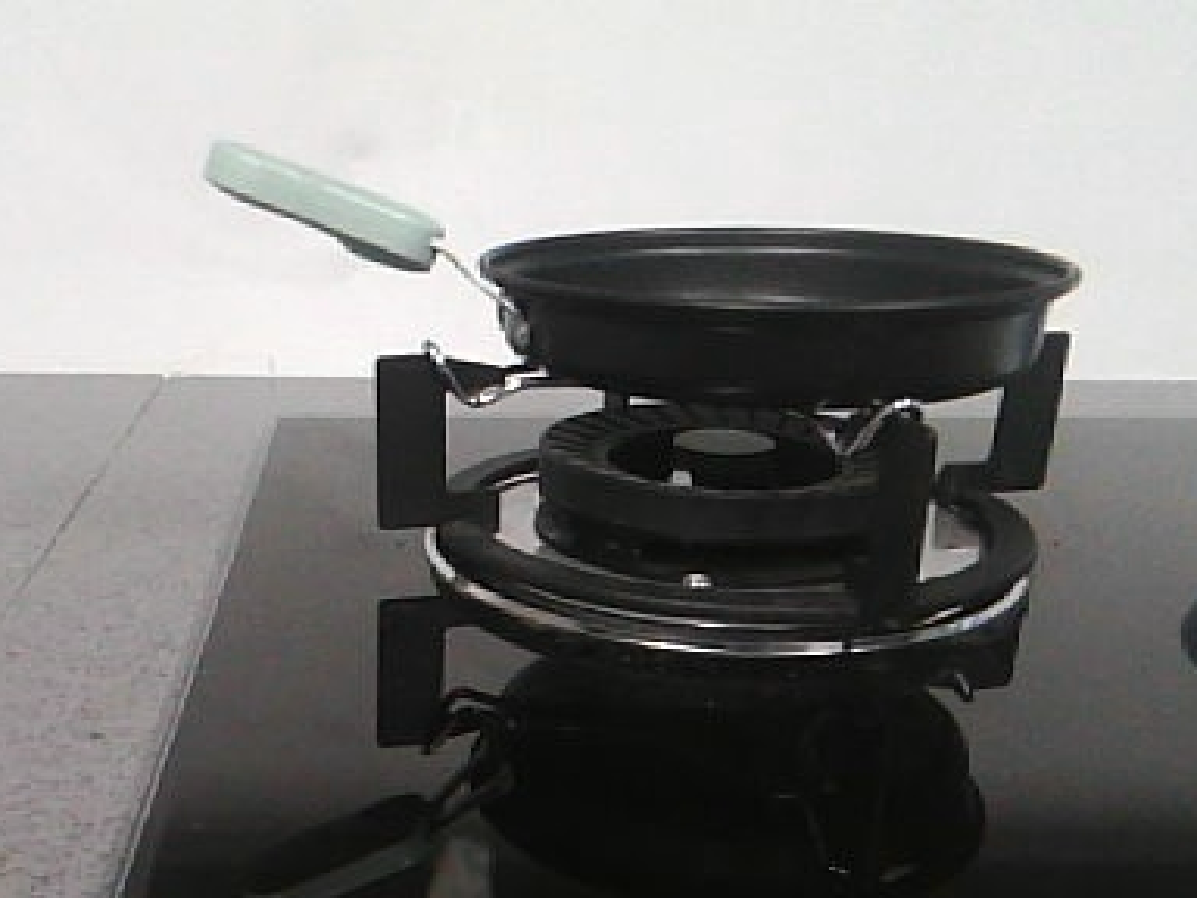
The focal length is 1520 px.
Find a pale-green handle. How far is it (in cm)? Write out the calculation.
Pixel: (325, 201)
Opposite edges: (207, 165), (446, 255)
Span in the image = √((446 − 207)² + (255 − 165)²) = 255 px
Physical span ≈ 6.6 cm
Depth = focal length × physical span ÷ span in the image = 1520 × 6.6 ÷ 255 = 39.3 cm
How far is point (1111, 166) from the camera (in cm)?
68.6
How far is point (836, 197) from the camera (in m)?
0.690
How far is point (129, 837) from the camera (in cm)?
31.1
